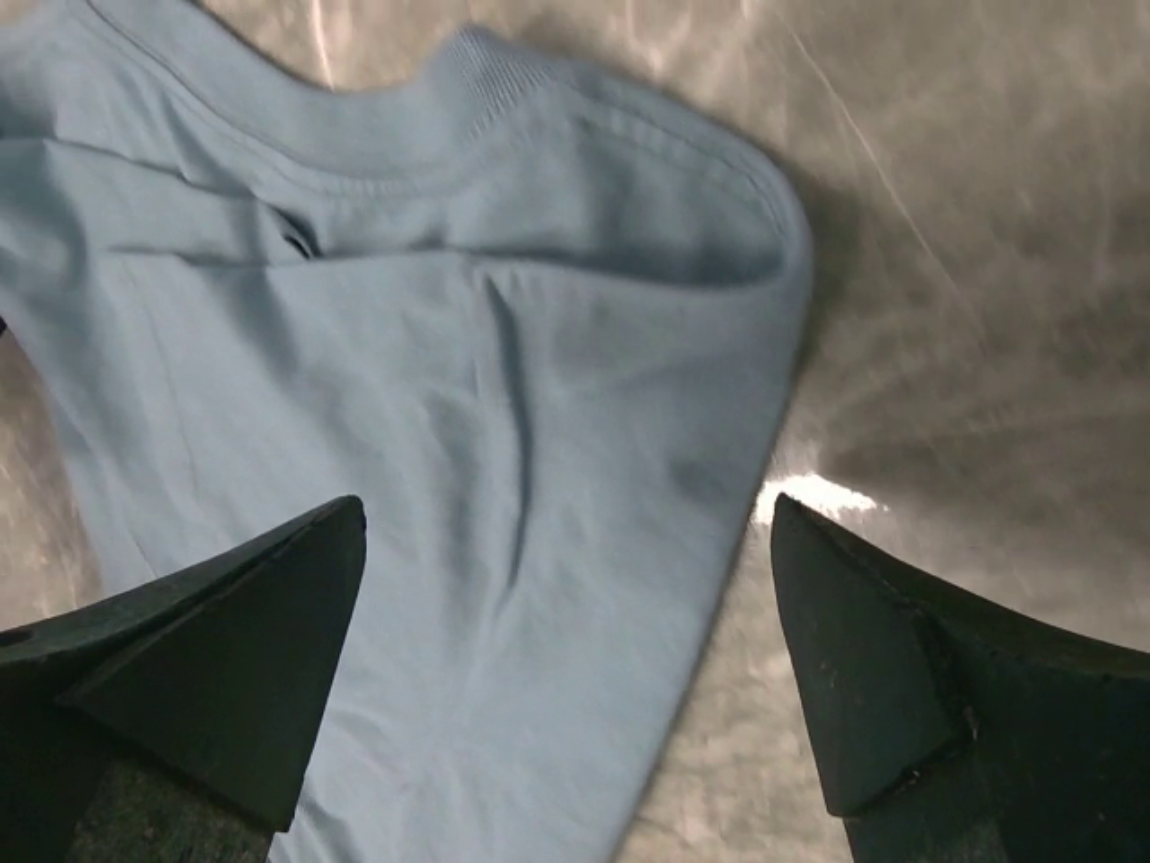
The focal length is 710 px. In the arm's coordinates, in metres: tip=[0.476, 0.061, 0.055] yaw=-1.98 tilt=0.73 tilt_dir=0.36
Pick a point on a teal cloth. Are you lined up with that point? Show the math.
Teal cloth: at (489, 297)
Going straight down, the gripper lands at: (652, 450)
Error right in the picture ≈ -0.050 m
Error up in the picture ≈ 0.035 m
Picture right, in the arm's axes = (cos(yaw), sin(yaw)) = (cos(-1.98), sin(-1.98)) = (-0.398, -0.917)
Picture up, in the arm's axes = (-sin(yaw), cos(yaw)) = (0.917, -0.398)
Move = error right · picture right + error up · picture up = -0.050 · (-0.398, -0.917) + 0.035 · (0.917, -0.398) = (0.052, 0.032) m
Goal = tip + move = (0.476, 0.061) + (0.052, 0.032) = (0.528, 0.093) m
Distance to move = √(0.052² + 0.032²) = 0.061 m
Lined up (within 0.02 m)? 0.061 ≥ 0.02, so no
